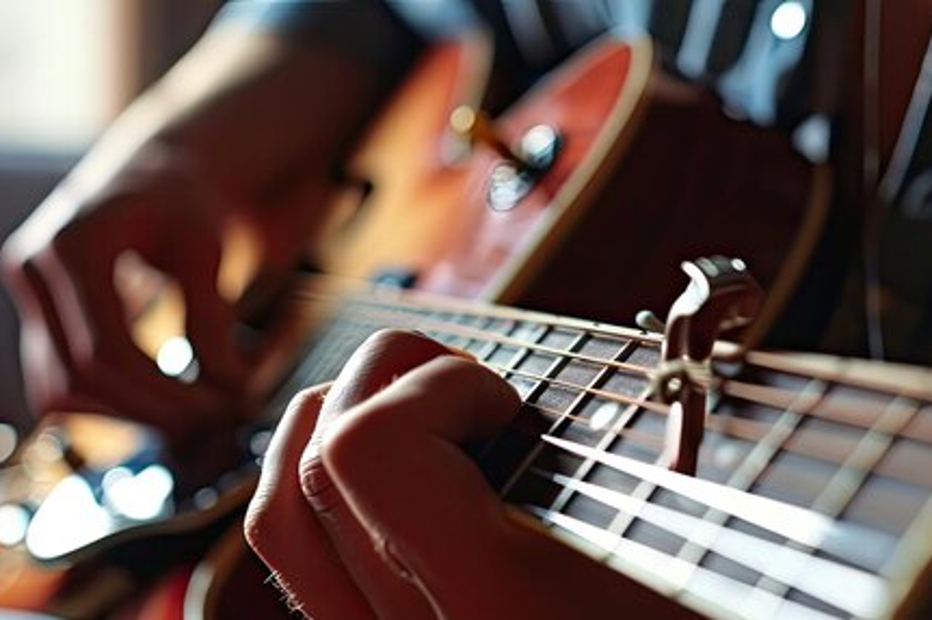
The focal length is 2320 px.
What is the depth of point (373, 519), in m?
0.654
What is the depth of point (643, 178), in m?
0.945
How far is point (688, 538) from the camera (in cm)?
61.4
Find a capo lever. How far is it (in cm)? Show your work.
Location: (697, 348)
Opposite edges: (669, 467), (723, 255)
Apparent span = √((723 − 669)² + (467 − 255)²) = 219 px
Physical span ≈ 6.0 cm
Depth = focal length × physical span / apparent span = 2320 × 6.0 / 219 = 63.6 cm
